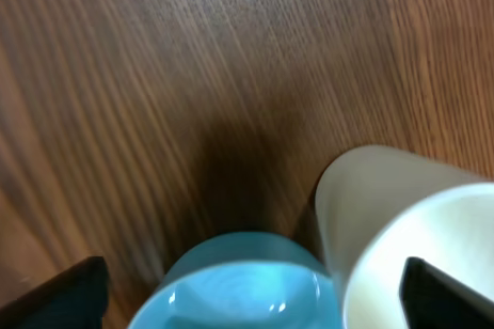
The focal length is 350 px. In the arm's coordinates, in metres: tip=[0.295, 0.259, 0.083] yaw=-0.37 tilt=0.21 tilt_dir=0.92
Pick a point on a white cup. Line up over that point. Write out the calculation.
White cup: at (403, 207)
Where the gripper would land: (245, 171)
Error right in the picture ≈ 0.046 m
Error up in the picture ≈ 0.015 m, after correcting for the viewing angle (in raw pixels, the point is below the landing spot)
Picture right, in the arm's axes = (cos(yaw), sin(yaw)) = (cos(-0.37), sin(-0.37)) = (0.932, -0.362)
Picture up, in the arm's axes = (-sin(yaw), cos(yaw)) = (0.362, 0.932)
Move = error right * picture right + error up * picture up = 0.046 * (0.932, -0.362) + 0.015 * (0.362, 0.932) = (0.048, -0.003) m
Target = tip + move = (0.295, 0.259) + (0.048, -0.003) = (0.343, 0.256) m
Distance to move = sqrt(0.048^2 + (-0.003)^2) = 0.048 m
Already lined up (within 0.02 m)? 0.048 >= 0.02, so no
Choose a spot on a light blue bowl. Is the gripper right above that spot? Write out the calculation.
Light blue bowl: at (245, 291)
Where the gripper would land: (245, 171)
Error right in the picture ≈ 0.000 m
Error up in the picture ≈ -0.073 m
Picture right, in the arm's axes = (cos(yaw), sin(yaw)) = (cos(-0.37), sin(-0.37)) = (0.932, -0.362)
Picture up, in the arm's axes = (-sin(yaw), cos(yaw)) = (0.362, 0.932)
Move = error right * picture right + error up * picture up = 0.000 * (0.932, -0.362) + (-0.073) * (0.362, 0.932) = (-0.026, -0.068) m
Target = tip + move = (0.295, 0.259) + (-0.026, -0.068) = (0.269, 0.191) m
Distance to move = sqrt((-0.026)^2 + (-0.068)^2) = 0.073 m
Lined up (within 0.02 m)? 0.073 >= 0.02, so no
